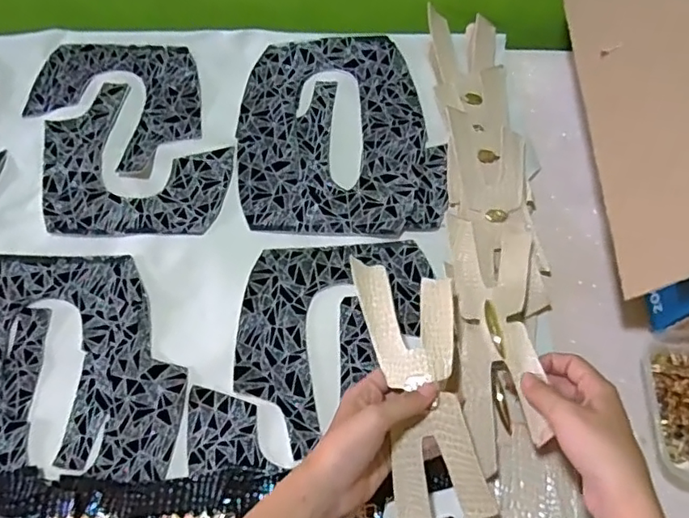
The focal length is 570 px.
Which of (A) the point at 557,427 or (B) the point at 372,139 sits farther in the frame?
(B) the point at 372,139

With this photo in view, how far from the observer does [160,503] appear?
0.46m

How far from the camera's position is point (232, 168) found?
0.57m

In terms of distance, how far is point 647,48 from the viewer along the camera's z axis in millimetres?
454

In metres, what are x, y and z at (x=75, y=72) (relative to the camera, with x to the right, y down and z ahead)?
(-0.292, -0.202, 0.618)

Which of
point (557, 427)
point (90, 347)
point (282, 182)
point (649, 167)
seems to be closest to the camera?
point (557, 427)

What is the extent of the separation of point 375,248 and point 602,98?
236 millimetres

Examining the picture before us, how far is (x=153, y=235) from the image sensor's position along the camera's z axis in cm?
53.4

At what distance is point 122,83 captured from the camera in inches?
24.08

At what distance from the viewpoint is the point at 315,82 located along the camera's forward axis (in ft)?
2.00

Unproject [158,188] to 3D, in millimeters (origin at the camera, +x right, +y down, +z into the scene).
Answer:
(-181, -69, 556)

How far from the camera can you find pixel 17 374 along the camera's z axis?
504 millimetres

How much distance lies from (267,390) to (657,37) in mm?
424

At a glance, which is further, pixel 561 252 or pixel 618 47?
pixel 561 252

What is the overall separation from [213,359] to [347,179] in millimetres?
214

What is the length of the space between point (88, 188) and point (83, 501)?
280 mm

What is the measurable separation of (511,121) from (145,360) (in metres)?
0.43

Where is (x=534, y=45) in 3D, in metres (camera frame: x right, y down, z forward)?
(0.209, -0.234, 0.626)

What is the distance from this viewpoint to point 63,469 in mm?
471

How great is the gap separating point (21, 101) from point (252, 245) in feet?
1.03

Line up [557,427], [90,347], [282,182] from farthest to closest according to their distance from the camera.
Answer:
1. [282,182]
2. [90,347]
3. [557,427]

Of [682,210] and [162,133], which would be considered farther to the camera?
[162,133]

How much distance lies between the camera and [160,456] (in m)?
0.47
